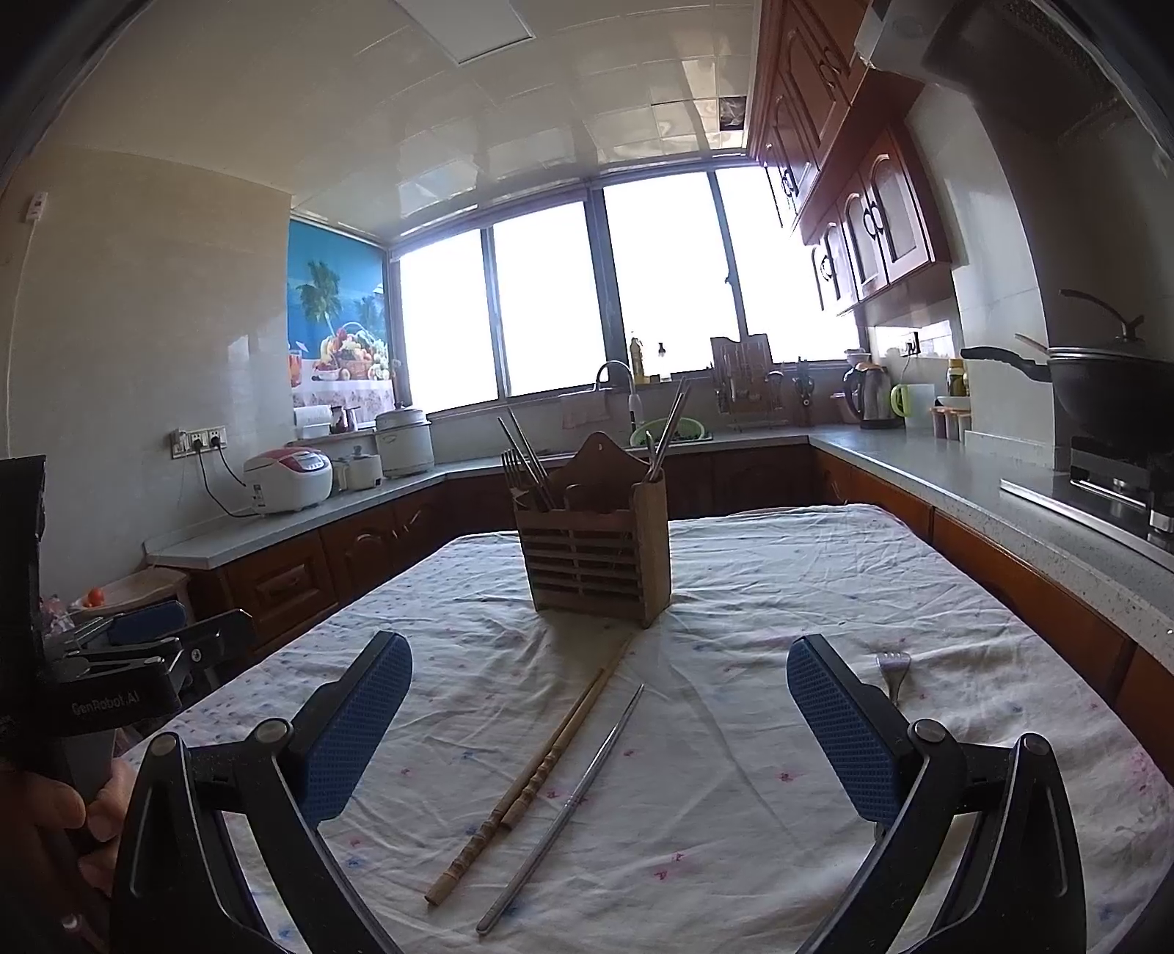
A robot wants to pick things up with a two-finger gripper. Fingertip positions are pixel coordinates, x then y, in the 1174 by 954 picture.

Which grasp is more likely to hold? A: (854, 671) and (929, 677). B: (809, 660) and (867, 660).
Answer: A

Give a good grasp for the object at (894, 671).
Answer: [[865, 676], [923, 671]]

